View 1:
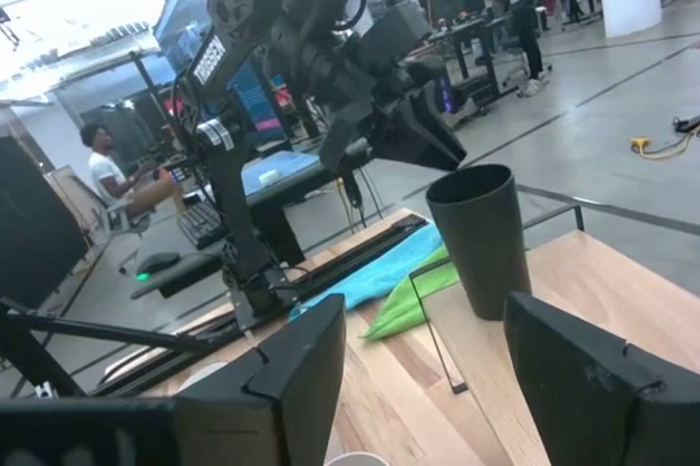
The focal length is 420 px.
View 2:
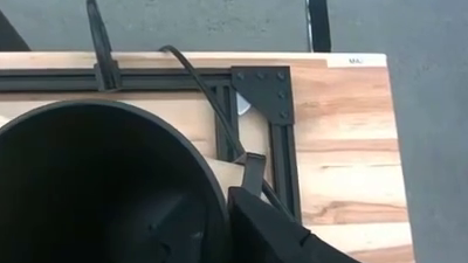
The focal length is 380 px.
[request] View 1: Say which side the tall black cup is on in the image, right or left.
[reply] right
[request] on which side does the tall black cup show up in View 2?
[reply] left
